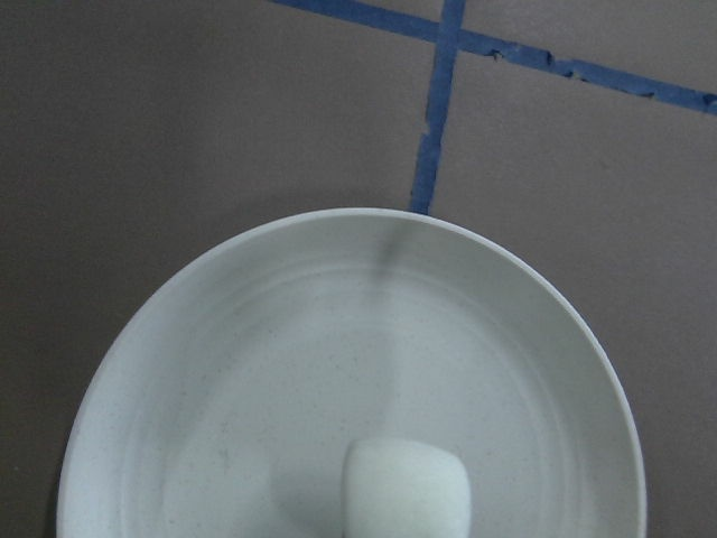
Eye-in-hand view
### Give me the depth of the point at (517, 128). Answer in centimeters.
~23.3 centimeters.

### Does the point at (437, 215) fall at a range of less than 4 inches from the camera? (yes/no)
No.

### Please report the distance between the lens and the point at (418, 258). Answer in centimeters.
~20.4 centimeters.

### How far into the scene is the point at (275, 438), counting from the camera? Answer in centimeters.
~19.8 centimeters.

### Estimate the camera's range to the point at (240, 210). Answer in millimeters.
~212 millimeters.

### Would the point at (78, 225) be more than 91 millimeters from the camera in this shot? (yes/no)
Yes.

